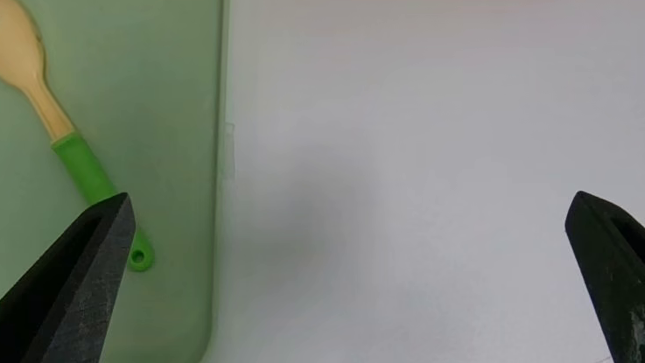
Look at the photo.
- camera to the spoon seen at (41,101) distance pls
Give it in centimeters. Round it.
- 30 centimeters
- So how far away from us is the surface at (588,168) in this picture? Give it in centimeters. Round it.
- 31 centimeters
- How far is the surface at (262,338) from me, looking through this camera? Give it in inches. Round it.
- 11 inches
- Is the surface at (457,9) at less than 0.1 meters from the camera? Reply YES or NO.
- NO
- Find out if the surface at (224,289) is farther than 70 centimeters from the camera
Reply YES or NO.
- NO
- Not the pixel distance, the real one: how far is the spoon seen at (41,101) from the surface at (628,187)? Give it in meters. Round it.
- 0.31 meters
